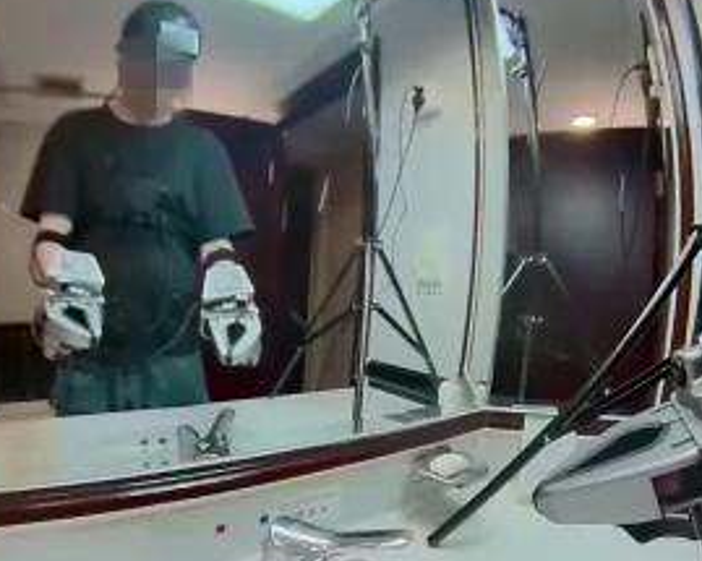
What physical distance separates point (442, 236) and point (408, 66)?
58.6 cm

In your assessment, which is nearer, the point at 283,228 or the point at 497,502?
the point at 497,502

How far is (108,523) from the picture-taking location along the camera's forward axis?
0.259 meters

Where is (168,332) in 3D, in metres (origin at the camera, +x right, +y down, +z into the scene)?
(-0.423, 0.112, 0.847)

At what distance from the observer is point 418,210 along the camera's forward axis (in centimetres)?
118.6

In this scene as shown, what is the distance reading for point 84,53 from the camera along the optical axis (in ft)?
5.312

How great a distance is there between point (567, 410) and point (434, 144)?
0.918 meters

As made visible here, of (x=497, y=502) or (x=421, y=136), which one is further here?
(x=421, y=136)

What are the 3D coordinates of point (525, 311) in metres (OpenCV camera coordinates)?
(0.417, 0.063, 0.944)

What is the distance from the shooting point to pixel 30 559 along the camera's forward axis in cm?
20.8

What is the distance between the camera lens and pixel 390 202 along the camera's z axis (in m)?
1.249

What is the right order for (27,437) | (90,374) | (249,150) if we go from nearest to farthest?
(27,437) → (90,374) → (249,150)

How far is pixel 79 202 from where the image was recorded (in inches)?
28.86

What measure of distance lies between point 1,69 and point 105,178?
1461 mm

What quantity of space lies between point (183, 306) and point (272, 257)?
1161 mm

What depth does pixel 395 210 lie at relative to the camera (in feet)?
4.058

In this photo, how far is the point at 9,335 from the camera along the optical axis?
5.026 ft

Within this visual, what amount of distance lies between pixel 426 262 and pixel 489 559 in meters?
0.828

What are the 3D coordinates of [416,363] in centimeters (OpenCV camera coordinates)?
(19.2, 23.4, 113.3)

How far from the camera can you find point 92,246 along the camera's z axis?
74.2 centimetres

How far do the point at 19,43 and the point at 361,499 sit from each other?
7.749ft

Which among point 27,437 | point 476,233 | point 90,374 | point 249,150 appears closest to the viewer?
point 27,437
